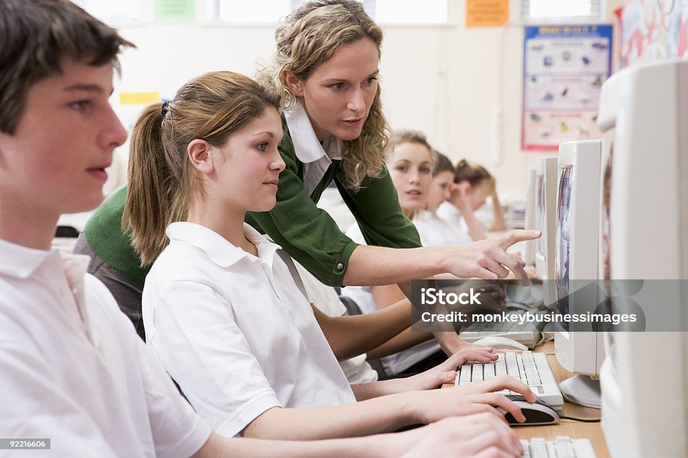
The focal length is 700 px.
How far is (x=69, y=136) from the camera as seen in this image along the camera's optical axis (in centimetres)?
63

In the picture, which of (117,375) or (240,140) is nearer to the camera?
(117,375)

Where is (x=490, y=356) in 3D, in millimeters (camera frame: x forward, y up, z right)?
(1221, -221, 255)

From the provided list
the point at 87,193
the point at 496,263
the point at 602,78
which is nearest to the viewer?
the point at 87,193

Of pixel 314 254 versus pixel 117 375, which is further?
pixel 314 254

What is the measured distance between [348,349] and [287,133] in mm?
454

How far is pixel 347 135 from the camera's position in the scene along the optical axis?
1.42 meters

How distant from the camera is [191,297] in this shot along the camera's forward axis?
986mm

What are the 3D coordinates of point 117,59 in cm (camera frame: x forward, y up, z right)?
(71, 17, -23)

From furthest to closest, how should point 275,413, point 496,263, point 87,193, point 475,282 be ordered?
point 475,282, point 496,263, point 275,413, point 87,193

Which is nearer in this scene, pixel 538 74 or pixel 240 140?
pixel 240 140

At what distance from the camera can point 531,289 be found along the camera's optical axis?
1.97 metres

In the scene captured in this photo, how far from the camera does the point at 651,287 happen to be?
2.19 feet

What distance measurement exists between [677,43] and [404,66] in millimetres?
2128

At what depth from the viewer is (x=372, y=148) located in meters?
1.54

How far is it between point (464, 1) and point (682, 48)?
83.9 inches

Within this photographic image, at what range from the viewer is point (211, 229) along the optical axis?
115 centimetres

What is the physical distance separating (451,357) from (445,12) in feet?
11.6

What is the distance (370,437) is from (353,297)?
128 centimetres

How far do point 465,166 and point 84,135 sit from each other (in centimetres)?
349

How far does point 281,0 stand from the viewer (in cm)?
454

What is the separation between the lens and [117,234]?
145 cm

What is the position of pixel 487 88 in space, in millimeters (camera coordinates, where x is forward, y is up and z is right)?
(4391, 875, 896)
